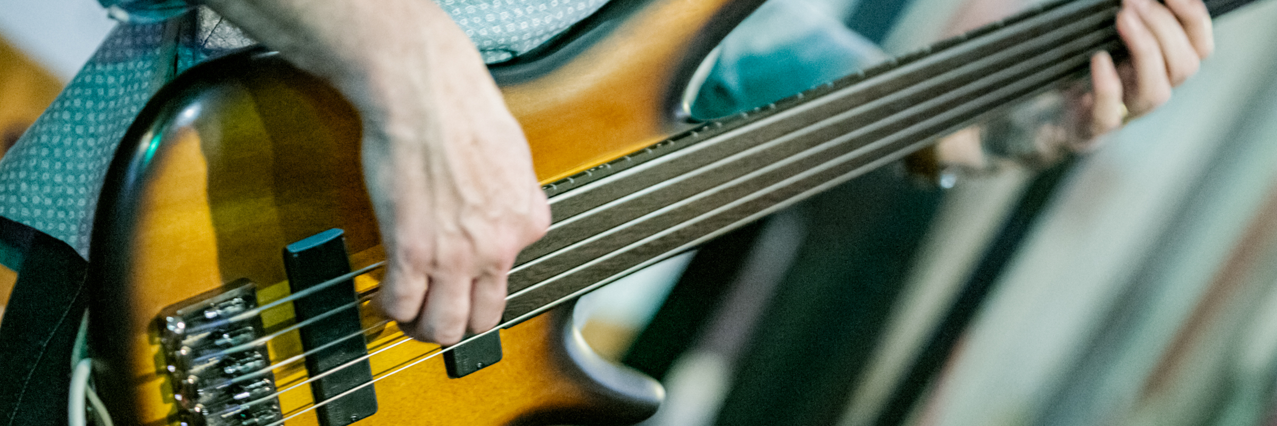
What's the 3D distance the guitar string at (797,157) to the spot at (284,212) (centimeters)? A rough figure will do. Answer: ~30 centimeters
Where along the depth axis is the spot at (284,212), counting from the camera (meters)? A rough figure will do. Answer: ~0.37 meters
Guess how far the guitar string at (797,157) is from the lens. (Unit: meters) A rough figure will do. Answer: ~0.50 meters
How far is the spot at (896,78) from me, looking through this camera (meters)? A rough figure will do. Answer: ~0.52 meters
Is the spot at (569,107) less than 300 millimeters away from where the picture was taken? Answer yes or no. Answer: no
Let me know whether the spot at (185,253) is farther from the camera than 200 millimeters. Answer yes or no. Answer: yes
